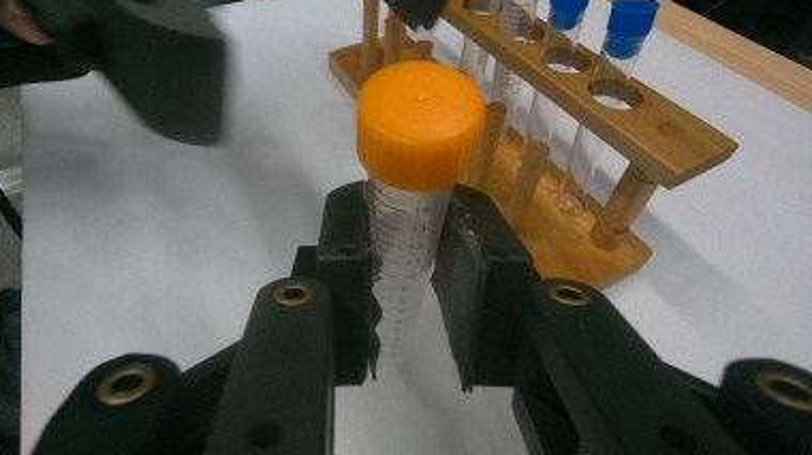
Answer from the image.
dist the orange cap located at (419,105) to the blue-capped test tube located at (633,11) in centimetres? A rough figure will do. Number only.
16
